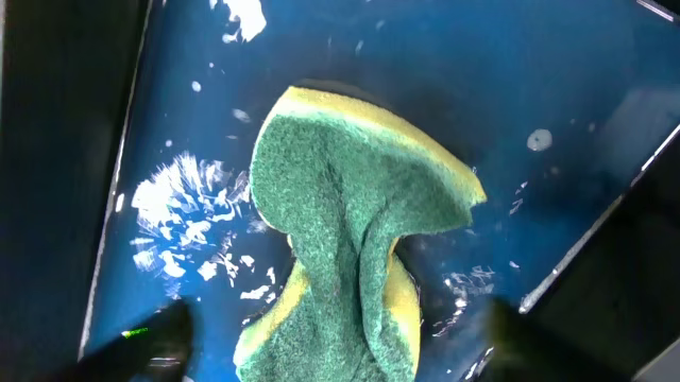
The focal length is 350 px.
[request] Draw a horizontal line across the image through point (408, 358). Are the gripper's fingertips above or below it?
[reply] above
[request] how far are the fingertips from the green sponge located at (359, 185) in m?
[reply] about 0.04 metres
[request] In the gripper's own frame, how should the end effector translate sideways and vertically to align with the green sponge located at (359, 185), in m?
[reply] right 0.01 metres / up 0.03 metres
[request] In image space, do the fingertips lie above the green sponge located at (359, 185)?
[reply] no
